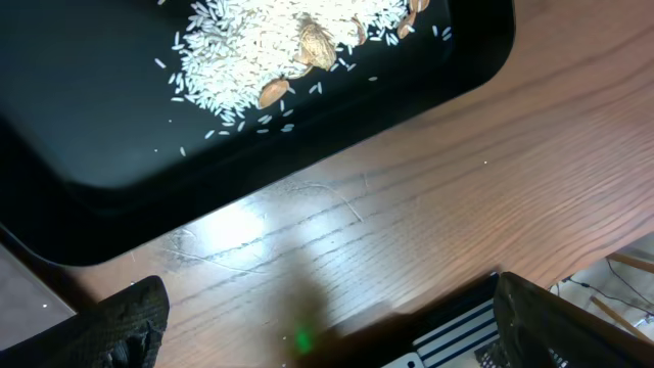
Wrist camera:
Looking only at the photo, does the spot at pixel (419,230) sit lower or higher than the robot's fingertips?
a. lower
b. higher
b.
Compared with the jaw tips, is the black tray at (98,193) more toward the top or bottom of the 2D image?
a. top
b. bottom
a.
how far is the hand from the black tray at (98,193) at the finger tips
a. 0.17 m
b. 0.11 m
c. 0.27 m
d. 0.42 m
a.
